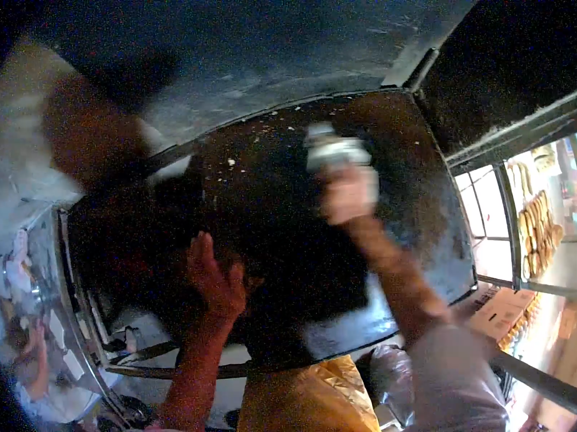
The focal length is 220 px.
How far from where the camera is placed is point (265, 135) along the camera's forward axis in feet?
1.625

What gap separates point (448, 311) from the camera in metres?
0.397

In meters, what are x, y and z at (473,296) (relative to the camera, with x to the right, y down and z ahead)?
(0.483, 0.214, 0.400)

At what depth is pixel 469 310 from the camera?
0.392 meters

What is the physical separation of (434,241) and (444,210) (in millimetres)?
86

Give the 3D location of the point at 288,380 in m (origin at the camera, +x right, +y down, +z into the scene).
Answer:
(-0.007, 0.421, 0.454)

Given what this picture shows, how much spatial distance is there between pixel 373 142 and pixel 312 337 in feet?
1.565

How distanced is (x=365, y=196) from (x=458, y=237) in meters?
0.295

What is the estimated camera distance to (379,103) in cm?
50.4

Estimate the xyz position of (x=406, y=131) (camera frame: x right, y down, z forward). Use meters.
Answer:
(0.303, -0.224, 0.488)

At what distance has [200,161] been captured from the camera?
505 mm

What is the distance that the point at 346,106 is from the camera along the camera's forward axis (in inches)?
19.75

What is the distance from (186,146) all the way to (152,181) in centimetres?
13.3

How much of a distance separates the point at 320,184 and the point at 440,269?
1.154 ft

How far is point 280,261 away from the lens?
45.3 cm

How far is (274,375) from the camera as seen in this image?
45.4 cm

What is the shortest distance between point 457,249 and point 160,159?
2.649ft

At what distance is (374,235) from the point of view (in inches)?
16.04
